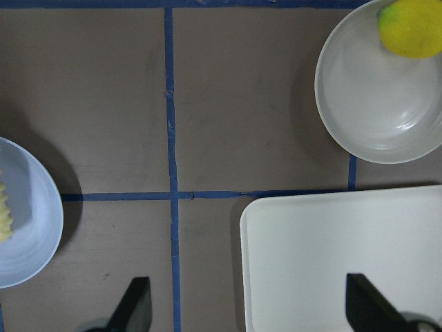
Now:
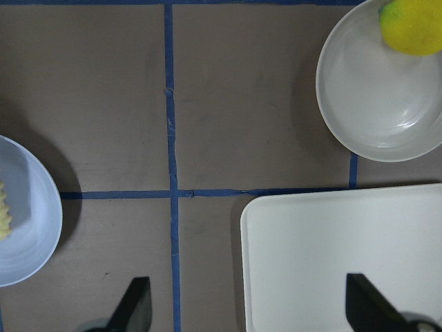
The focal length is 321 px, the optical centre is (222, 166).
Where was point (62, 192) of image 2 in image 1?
[63, 194]
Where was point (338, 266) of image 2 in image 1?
[338, 266]
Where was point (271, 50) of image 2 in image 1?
[270, 53]
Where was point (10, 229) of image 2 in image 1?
[11, 230]
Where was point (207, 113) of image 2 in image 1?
[207, 115]
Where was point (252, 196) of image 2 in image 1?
[252, 198]
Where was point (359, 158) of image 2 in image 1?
[358, 160]
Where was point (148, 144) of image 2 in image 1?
[149, 146]
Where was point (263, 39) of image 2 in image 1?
[262, 41]
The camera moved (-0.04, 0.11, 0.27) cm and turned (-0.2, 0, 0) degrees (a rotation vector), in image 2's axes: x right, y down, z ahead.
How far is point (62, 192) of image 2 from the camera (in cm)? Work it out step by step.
Match in image 1: (63, 194)
Lens distortion: small
Without the rotation = (63, 194) rotated by (0.2, 0, 0) degrees = (63, 193)
Disparity in x = 63 − 62 = 1 px, too small to triangulate
Depth ≈ 41.8 cm
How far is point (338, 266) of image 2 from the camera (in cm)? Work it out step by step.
Match in image 1: (338, 266)
Lens distortion: small
Without the rotation = (338, 266) rotated by (0.2, 0, 0) degrees = (338, 265)
Disparity in y = 265 − 266 = -1 px, too small to triangulate
Depth ≈ 44.5 cm
